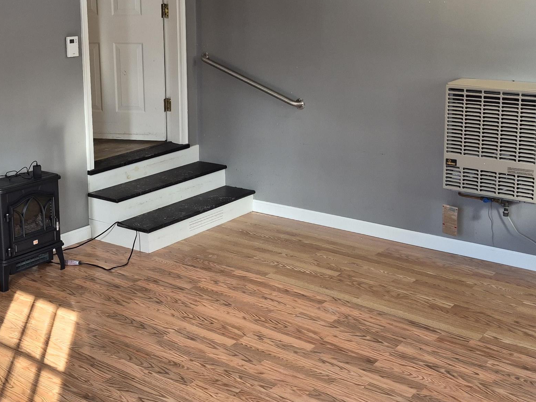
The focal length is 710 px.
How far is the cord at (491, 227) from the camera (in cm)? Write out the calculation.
Endpoints: (489, 202), (493, 246)
True size ≈ 26.0 cm
Size in the image = √((493 - 489)² + (246 - 202)²) = 44 px
Distance from the camera = focal length · true size / size in the image = 710 · 26.0 / 44 = 419.5 cm
